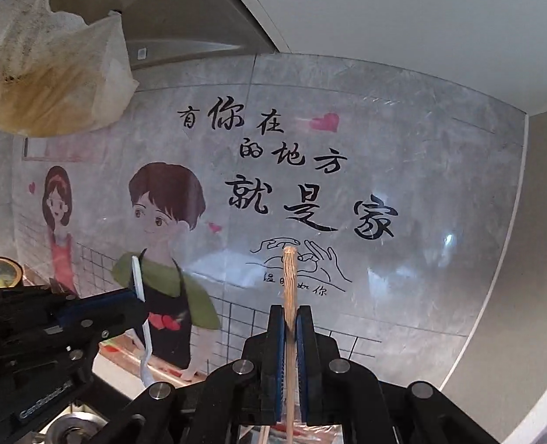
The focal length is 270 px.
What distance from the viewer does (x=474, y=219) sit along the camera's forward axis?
28.4cm

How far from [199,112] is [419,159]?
313 mm

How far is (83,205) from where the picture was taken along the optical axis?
1.609 feet

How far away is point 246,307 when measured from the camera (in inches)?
15.94

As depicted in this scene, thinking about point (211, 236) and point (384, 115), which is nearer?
point (384, 115)

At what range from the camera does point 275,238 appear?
0.371 meters

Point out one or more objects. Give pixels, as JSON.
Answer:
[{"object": "wooden chopstick", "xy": [290, 283]}]

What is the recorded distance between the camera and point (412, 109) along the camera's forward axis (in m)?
0.287

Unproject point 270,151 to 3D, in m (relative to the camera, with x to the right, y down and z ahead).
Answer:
(-0.004, -0.094, 0.351)

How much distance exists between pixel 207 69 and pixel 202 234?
0.840 ft

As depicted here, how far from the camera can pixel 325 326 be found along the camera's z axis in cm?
37.3

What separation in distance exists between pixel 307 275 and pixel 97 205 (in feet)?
1.446

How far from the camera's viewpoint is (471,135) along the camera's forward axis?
0.267 m

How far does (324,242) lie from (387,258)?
0.087 meters

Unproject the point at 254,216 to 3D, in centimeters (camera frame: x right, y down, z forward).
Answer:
(-2.6, -0.7, 37.4)

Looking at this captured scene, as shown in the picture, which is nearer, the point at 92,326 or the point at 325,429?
the point at 92,326

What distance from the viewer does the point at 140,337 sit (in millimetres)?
507

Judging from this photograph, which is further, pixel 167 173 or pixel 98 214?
pixel 98 214
